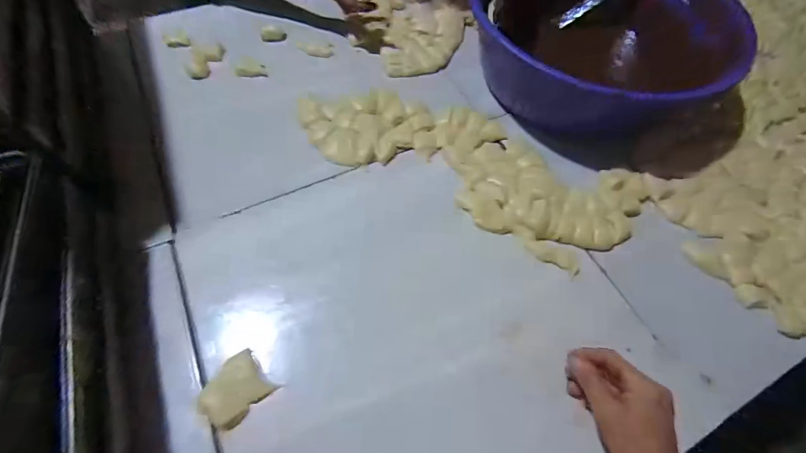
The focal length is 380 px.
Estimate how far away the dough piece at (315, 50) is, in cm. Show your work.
Edge pixels: (296, 46), (333, 47)
Actual size ≈ 6.7 cm
Apparent size = √((333 - 296)² + (47 - 46)²) = 37 px
Depth = focal length × actual size / apparent size = 380 × 6.7 / 37 = 68.8 cm
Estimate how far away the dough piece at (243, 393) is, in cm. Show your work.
Edge pixels: (204, 415), (260, 364)
Actual size ≈ 8.1 cm
Apparent size = √((260 - 204)² + (415 - 364)²) = 76 px
Depth = focal length × actual size / apparent size = 380 × 8.1 / 76 = 40.5 cm
